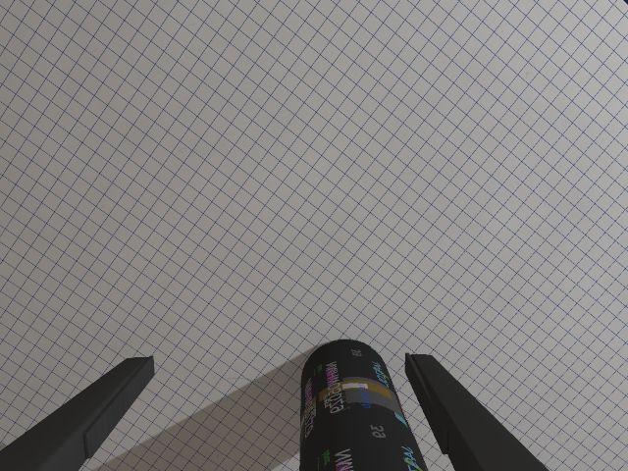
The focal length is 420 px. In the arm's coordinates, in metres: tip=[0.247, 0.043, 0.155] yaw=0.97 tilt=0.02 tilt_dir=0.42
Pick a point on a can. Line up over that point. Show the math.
Can: at (353, 413)
Going straight down, the gripper lands at: (292, 265)
Offset right in the image ≈ 0.028 m
Offset up in the image ≈ -0.044 m
Image right, in the arm's axes = (cos(yaw), sin(yaw)) = (cos(0.97), sin(0.97)) = (0.565, 0.825)
Image up, in the arm's axes = (-sin(yaw), cos(yaw)) = (-0.825, 0.565)
Move = offset right × image right + offset up × image up = 0.028 × (0.565, 0.825) + (-0.044) × (-0.825, 0.565) = (0.052, -0.002) m
New position = tip + move = (0.247, 0.043) + (0.052, -0.002) = (0.299, 0.041) m
Distance to move = √(0.052² + (-0.002)²) = 0.052 m
Lined up already (within 0.02 m)? 0.052 ≥ 0.02, so no
